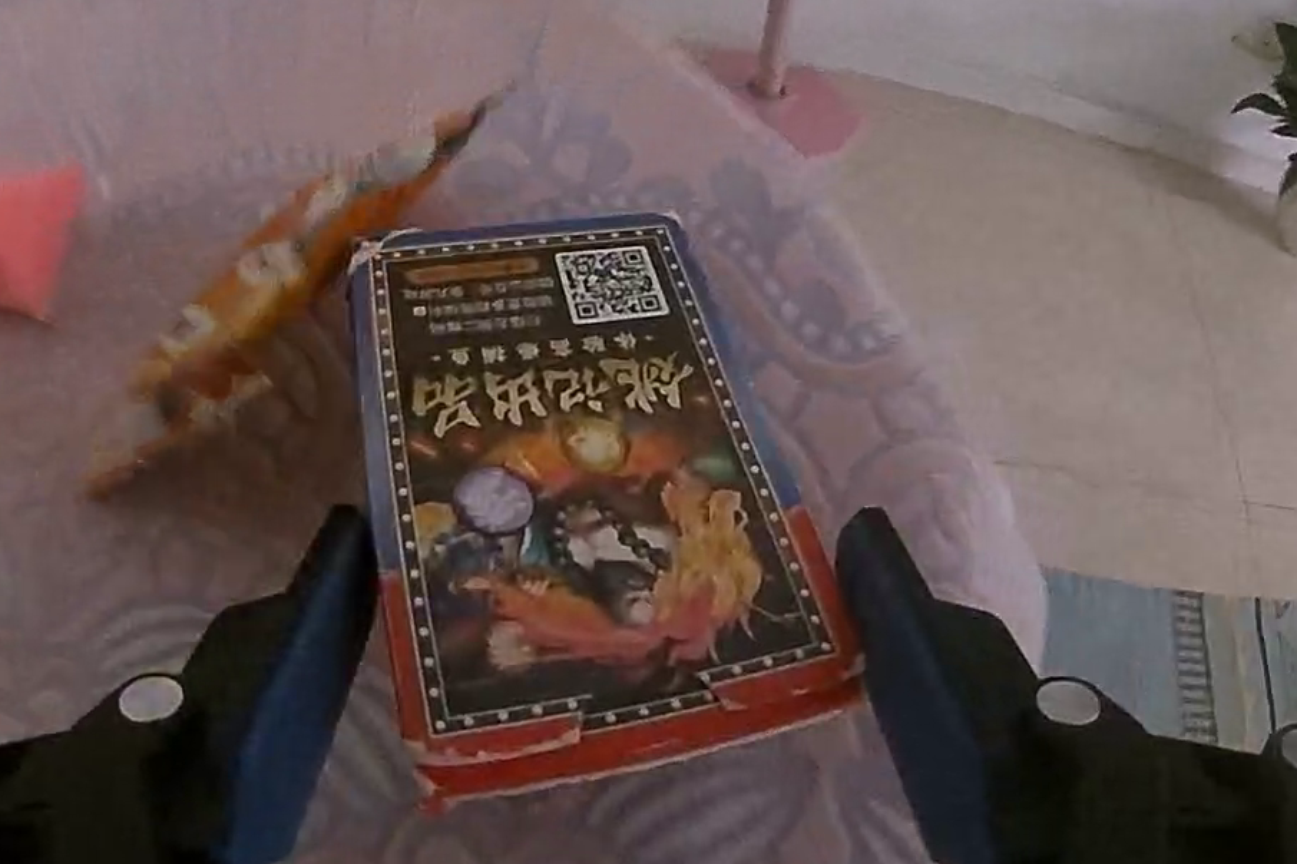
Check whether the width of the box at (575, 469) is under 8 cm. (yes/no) Yes
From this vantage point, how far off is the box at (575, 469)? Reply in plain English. Approximately 12.0 cm.
